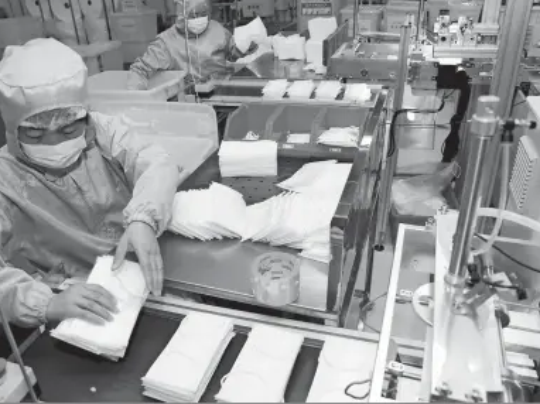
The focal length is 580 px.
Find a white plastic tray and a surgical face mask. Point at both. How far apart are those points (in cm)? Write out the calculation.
White plastic tray: at (170, 127), depth ≈ 189.4 cm
Surgical face mask: at (55, 153), depth ≈ 140.8 cm
Offset across the image ≈ 23.7 cm
Depth offset = 189.4 - 140.8 = 48.6 cm
Total distance = √(offset across the image² + depth offset²) = √(23.7² + 48.6²) = 54.1 cm
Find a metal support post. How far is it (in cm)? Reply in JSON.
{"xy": [392, 157], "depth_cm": 228.7}
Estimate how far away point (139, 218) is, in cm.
132.0
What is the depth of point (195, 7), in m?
2.845
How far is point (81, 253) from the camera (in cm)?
158.4
